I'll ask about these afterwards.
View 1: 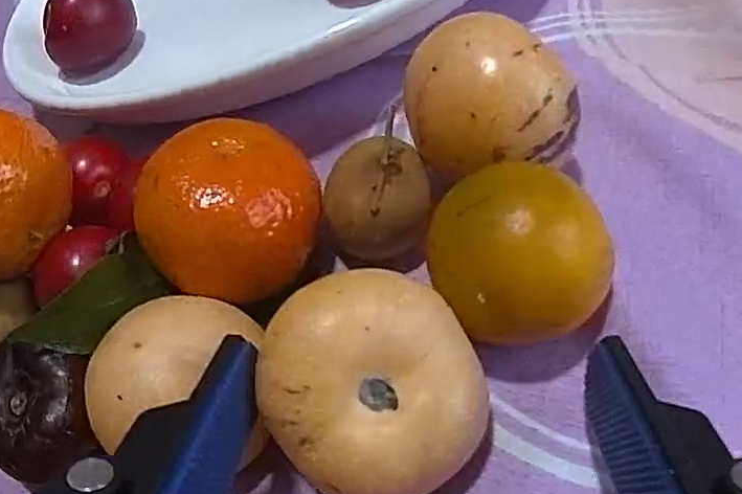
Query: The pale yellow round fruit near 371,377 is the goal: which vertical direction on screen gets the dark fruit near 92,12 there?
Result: Down.
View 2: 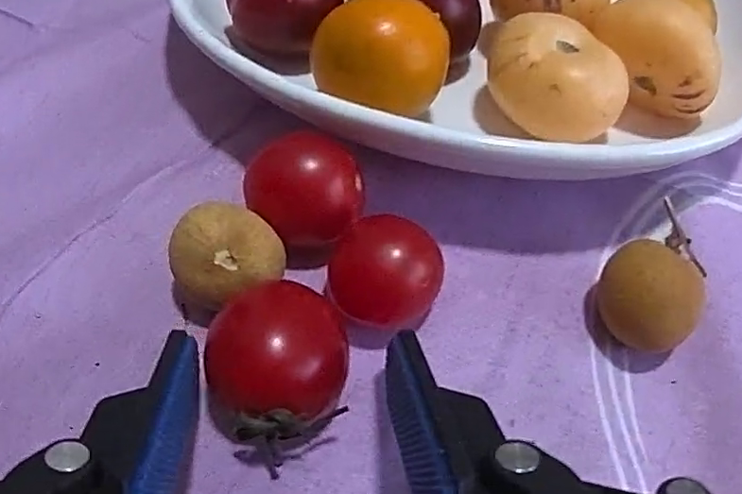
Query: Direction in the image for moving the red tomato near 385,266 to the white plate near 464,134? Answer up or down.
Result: Up.
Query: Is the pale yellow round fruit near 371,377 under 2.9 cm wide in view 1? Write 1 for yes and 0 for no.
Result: 0
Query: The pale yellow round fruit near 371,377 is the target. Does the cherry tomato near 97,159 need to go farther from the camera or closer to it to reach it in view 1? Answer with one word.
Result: Closer.
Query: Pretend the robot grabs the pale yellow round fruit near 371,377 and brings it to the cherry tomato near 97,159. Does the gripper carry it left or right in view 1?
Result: Left.
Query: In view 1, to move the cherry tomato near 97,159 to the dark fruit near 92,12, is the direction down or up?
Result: Up.
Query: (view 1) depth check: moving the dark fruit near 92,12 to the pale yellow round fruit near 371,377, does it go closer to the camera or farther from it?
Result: Closer.
